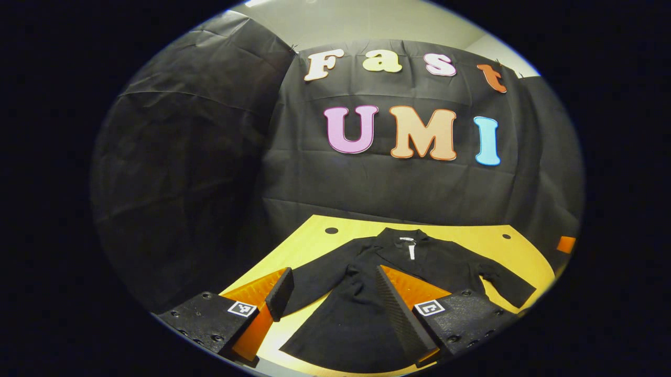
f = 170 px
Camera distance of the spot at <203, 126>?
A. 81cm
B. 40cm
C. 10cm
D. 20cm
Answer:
B. 40cm
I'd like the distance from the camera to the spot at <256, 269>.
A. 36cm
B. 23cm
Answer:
A. 36cm
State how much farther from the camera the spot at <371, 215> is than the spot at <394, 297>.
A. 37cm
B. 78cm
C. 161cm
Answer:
B. 78cm
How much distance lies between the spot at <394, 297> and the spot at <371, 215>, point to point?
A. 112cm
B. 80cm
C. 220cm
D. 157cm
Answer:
B. 80cm
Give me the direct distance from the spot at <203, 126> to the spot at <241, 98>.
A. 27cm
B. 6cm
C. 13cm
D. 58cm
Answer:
A. 27cm
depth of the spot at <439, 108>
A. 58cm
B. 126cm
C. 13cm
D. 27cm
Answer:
A. 58cm
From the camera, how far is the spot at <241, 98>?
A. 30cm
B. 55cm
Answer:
B. 55cm
